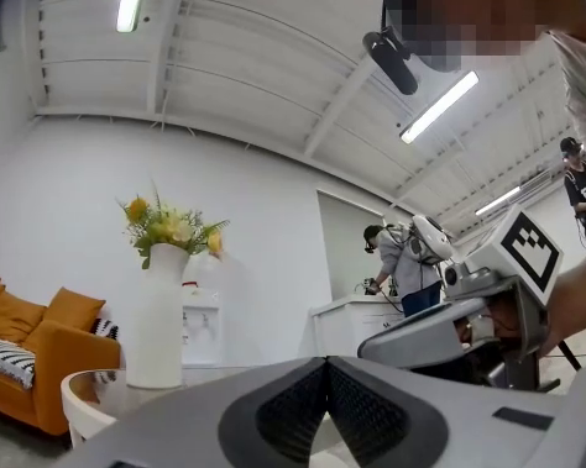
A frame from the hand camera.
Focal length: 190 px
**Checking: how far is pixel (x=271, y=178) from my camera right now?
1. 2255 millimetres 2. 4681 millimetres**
1.

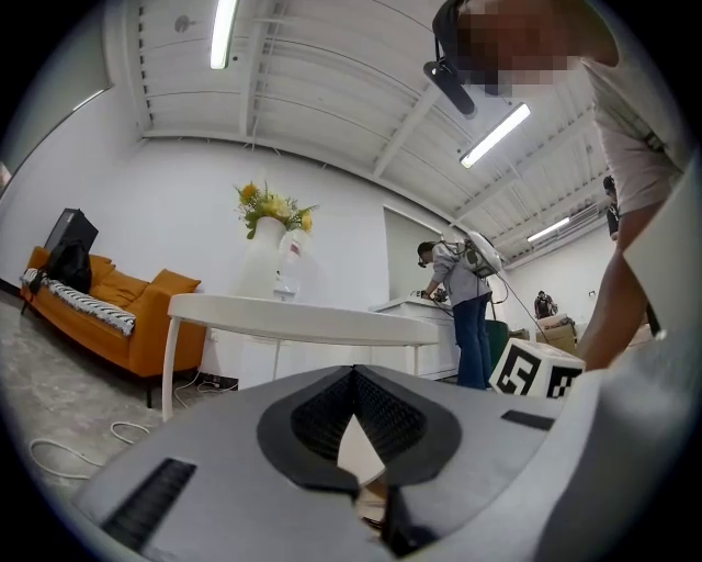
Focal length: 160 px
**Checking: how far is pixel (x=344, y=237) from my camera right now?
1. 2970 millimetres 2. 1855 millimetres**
2.

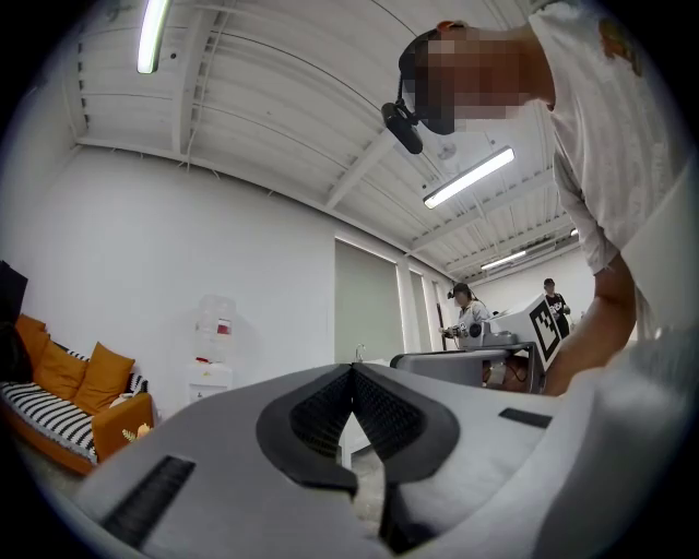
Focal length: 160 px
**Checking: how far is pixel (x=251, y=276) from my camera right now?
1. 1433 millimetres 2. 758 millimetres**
1.

